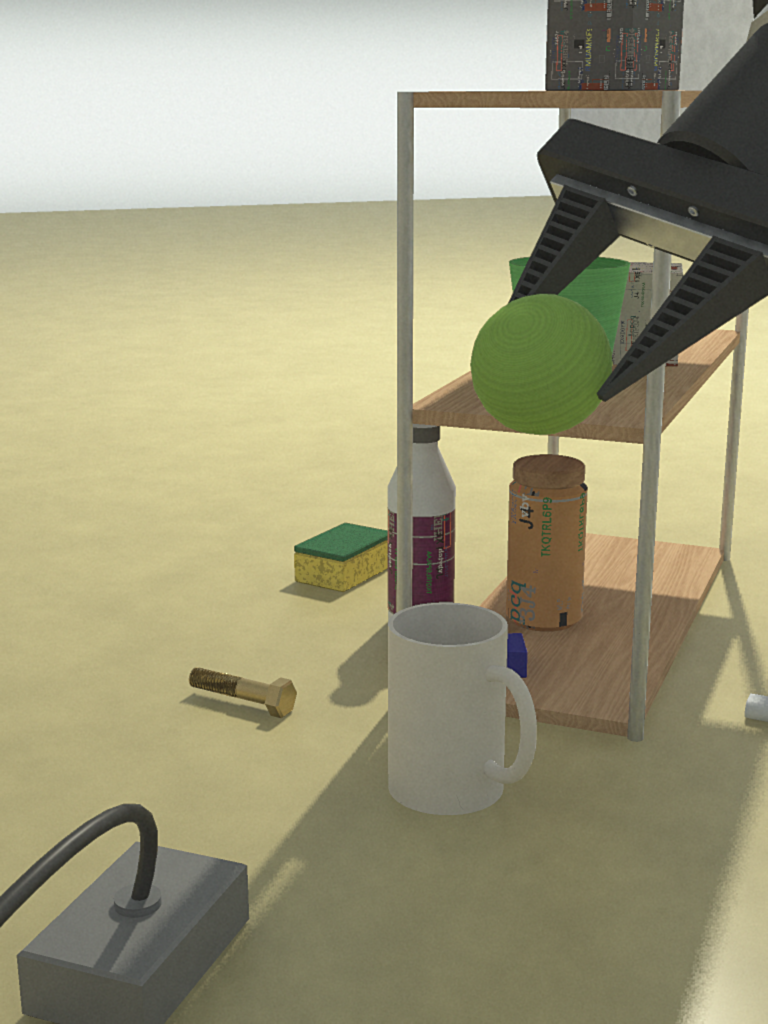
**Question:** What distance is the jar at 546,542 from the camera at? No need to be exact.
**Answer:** approx. 1106 millimeters

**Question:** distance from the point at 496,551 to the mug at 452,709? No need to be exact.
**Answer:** approx. 528 millimeters

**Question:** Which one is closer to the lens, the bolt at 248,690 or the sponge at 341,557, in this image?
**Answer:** the bolt

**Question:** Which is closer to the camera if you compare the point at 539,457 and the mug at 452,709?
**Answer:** the mug at 452,709

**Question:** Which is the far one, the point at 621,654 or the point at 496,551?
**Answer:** the point at 496,551

